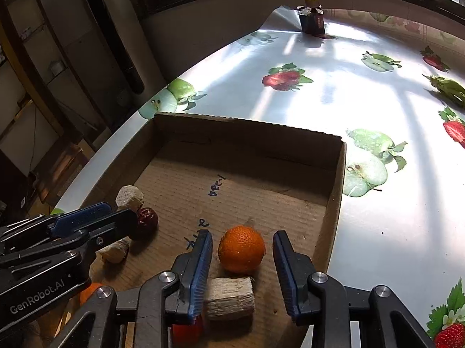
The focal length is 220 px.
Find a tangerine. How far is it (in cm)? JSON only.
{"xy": [240, 247], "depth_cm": 11.1}
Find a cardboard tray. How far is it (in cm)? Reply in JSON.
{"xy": [276, 177], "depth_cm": 18.2}
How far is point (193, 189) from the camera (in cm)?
19.3
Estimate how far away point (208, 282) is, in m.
0.119
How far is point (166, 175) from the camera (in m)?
0.212
